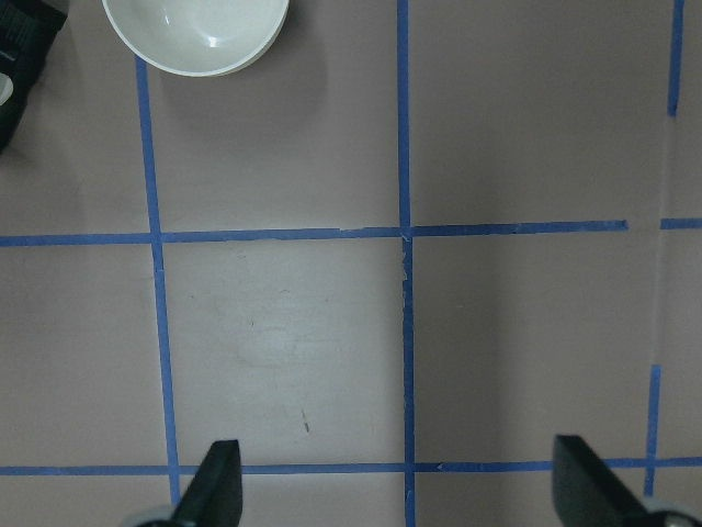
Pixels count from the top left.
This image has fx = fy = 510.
* **the bowl at (187, 37) left/right from fingers:** left by 6.5 inches
* **vertical aim offset for the bowl at (187, 37), gripper frame:** up by 9.0 inches
* **tool tip to the bowl at (187, 37) along axis:** 12.8 inches
